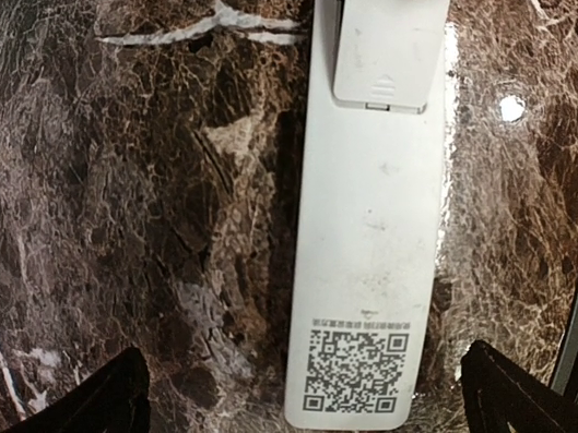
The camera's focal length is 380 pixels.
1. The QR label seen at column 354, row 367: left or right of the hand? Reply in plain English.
For alignment with the QR label seen at column 354, row 367, the direction of travel is right.
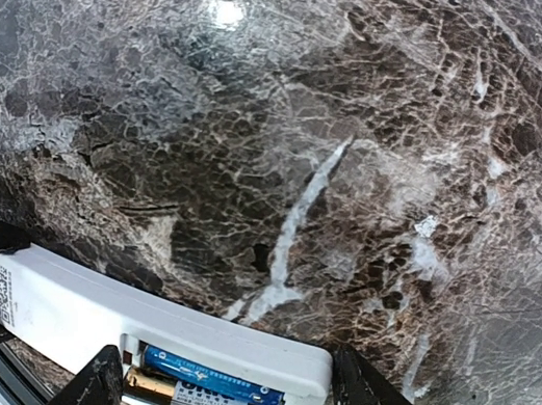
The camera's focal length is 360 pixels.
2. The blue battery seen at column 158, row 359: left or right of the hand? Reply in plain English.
For alignment with the blue battery seen at column 158, row 359, the direction of travel is left.
